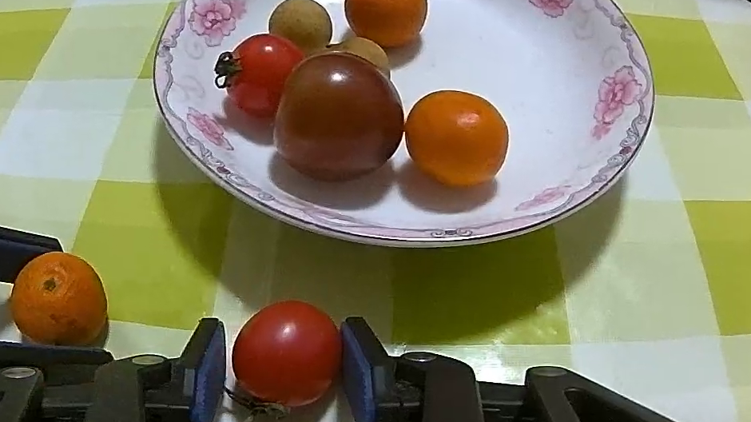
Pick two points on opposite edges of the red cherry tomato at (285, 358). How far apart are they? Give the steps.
Actual span ~ 2.6 cm
Opposite edges: (275, 403), (300, 301)
Apparent span = sqrt((300 - 275)**2 + (403 - 301)**2) = 105 px
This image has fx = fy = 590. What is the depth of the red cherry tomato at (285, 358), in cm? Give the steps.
Depth = focal length * actual span / apparent span = 590 * 2.6 / 105 = 14.6 cm
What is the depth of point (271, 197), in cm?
16.9
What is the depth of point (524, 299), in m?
0.173
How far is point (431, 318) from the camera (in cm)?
17.3
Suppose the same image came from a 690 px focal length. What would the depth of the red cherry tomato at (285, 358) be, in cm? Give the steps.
Depth = focal length * actual span / apparent span = 690 * 2.6 / 105 = 17.1 cm
